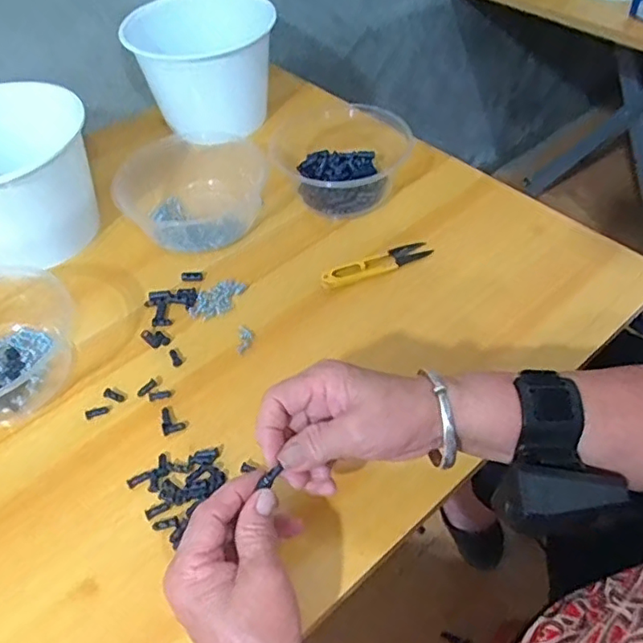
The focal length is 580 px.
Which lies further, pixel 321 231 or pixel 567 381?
pixel 321 231

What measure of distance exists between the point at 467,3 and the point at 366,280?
594mm

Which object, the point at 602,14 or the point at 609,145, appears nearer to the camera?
the point at 602,14

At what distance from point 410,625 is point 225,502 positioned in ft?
1.759

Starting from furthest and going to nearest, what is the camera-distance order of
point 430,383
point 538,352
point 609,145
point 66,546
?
point 609,145 > point 538,352 > point 66,546 > point 430,383

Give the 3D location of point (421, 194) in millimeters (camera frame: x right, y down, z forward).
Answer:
(95, -121, 551)

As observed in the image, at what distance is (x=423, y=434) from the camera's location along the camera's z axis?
32.2 centimetres

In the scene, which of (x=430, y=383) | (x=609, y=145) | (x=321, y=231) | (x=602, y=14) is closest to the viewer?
(x=430, y=383)

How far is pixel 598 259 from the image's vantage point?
50.2 cm

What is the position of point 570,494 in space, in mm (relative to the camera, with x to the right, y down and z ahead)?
(133, 92, 310)

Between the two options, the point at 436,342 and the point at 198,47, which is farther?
the point at 198,47

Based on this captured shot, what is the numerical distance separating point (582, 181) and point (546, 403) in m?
0.967

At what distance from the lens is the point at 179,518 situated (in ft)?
1.231

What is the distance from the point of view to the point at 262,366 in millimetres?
452

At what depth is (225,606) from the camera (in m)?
0.287

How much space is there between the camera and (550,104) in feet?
3.638

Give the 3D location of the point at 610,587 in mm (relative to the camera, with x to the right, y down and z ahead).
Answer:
(154, 142, 310)

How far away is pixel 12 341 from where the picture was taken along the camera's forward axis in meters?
0.469

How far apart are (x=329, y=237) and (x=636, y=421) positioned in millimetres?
300

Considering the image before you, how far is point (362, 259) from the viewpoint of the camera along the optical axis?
50.9 centimetres

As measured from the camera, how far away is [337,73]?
82.4 centimetres

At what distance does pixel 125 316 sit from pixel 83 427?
10.5cm

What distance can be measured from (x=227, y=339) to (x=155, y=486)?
0.129 meters
